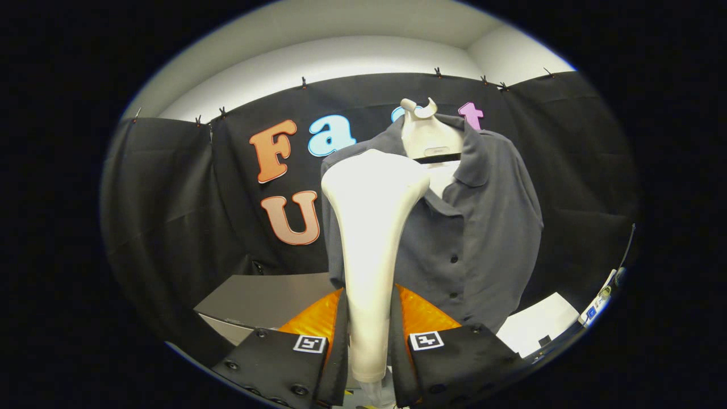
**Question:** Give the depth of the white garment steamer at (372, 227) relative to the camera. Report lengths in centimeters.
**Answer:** Estimated at 12.3cm.

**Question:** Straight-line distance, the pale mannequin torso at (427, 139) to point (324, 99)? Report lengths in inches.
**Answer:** Approximately 35.2in.

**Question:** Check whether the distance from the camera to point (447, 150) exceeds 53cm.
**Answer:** no

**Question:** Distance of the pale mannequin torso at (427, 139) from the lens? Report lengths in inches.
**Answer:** Roughly 12.3in.

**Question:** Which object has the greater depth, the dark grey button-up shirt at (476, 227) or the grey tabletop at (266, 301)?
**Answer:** The grey tabletop lies farther out.

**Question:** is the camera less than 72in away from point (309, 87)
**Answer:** yes

